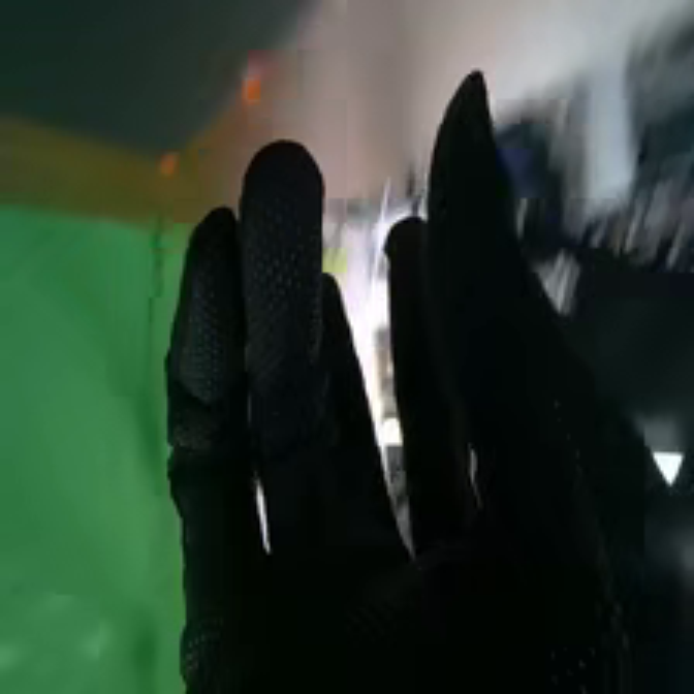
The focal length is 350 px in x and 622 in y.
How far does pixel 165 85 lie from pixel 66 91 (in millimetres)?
58

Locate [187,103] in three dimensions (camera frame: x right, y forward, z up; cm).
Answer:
(-11.8, 25.1, 9.8)

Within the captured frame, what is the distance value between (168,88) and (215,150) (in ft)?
0.224

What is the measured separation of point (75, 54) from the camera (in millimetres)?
201

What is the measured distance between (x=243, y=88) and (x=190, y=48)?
4.2cm

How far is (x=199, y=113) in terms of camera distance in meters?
0.261

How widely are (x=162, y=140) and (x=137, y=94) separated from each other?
0.045 metres

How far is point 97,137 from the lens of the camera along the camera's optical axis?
26.0 centimetres

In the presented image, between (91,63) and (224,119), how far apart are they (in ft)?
0.284

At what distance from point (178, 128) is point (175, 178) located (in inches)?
2.50

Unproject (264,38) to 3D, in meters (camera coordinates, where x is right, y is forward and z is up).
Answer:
(-0.053, 0.217, 0.107)

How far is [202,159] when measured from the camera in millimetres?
311

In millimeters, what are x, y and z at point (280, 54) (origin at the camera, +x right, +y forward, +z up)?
(-46, 230, 108)

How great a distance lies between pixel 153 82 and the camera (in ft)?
0.752

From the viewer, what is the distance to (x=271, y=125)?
29.1 centimetres

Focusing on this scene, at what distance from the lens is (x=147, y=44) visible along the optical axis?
0.676 feet

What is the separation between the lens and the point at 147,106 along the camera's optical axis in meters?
0.245

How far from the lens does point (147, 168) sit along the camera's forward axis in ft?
1.002
